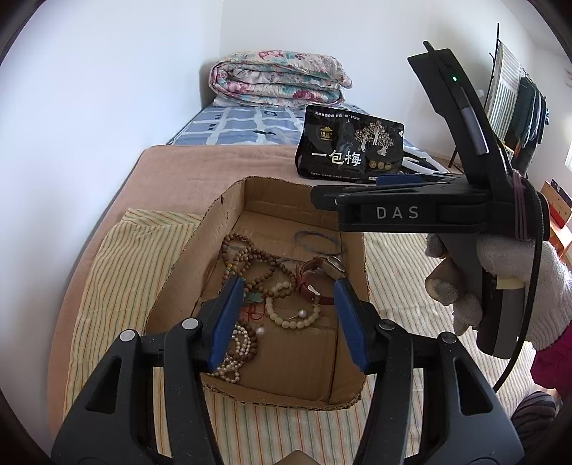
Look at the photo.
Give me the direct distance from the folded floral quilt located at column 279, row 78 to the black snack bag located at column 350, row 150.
~78.9 centimetres.

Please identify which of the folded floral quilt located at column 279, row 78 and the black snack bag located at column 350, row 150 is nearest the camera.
The black snack bag.

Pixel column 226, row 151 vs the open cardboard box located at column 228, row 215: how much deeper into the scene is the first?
~22.3 centimetres.

